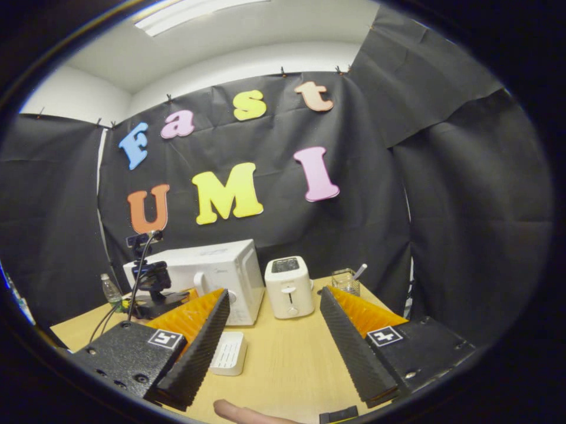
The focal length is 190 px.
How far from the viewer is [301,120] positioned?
3.004 ft

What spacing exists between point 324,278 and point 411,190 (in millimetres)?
621

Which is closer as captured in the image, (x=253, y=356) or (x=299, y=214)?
(x=253, y=356)

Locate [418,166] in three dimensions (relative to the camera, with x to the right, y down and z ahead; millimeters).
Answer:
(602, -225, 651)

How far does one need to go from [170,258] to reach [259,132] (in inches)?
32.33

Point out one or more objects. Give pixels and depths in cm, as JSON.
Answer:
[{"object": "oven", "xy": [217, 277], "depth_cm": 43.5}, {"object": "white tray", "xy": [229, 353], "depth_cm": 28.2}]

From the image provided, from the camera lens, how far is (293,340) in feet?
1.202

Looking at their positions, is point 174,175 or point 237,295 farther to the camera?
point 174,175

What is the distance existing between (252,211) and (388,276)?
803mm

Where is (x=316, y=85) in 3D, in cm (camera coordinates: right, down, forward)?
(23.5, -90.2, 92.2)

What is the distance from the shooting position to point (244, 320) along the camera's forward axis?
0.438 m

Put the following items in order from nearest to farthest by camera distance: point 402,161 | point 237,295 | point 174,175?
point 237,295 < point 402,161 < point 174,175

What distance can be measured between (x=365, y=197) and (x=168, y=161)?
1.093m

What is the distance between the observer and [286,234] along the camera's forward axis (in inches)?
34.98

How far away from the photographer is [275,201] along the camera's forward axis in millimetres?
905

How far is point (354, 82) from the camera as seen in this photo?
2.876ft

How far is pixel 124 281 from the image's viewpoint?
2.423 feet

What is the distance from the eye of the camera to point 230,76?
100.0 cm
